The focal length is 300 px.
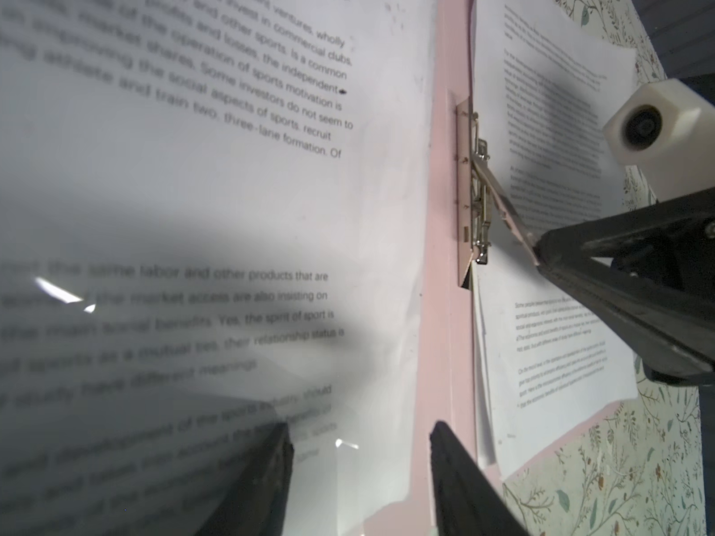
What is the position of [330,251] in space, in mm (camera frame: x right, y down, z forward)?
(-11, -6, 117)

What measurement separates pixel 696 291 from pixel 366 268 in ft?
0.445

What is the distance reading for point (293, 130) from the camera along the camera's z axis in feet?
0.366

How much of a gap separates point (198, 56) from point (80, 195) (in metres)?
0.053

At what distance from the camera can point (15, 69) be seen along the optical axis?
73mm

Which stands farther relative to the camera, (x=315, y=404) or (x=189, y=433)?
(x=315, y=404)

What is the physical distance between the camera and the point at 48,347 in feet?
0.243

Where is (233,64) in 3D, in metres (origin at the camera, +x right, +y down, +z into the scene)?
(-0.042, -0.064, 0.101)

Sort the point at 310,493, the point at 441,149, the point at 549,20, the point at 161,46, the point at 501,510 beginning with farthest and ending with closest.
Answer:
the point at 549,20 > the point at 441,149 > the point at 310,493 > the point at 161,46 > the point at 501,510

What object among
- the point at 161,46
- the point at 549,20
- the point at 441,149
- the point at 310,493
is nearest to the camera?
the point at 161,46

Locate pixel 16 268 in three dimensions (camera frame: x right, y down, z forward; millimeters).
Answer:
(-81, 0, 72)

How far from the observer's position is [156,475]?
85 mm

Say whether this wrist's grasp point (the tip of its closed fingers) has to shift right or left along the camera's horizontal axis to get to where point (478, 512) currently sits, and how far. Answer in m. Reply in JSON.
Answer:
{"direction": "right", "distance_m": 0.025}

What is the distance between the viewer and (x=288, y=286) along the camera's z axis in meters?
0.108

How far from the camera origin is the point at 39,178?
74 mm

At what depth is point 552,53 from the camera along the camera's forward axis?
0.783 ft

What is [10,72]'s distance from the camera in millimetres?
73

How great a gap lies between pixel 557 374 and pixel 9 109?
28.9cm

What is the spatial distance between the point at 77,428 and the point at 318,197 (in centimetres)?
9.3

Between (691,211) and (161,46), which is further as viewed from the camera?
(691,211)

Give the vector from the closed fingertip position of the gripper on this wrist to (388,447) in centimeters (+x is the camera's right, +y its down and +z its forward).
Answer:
(1.4, 2.2, 3.6)

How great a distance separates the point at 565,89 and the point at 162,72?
29.1cm

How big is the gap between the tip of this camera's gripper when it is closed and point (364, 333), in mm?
40

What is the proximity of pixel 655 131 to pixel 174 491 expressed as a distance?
10.00 inches

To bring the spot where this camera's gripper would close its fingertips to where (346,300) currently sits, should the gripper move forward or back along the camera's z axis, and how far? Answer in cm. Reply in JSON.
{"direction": "forward", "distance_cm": 2.6}

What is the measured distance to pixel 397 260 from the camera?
5.31 inches

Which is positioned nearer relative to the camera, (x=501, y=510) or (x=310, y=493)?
(x=501, y=510)
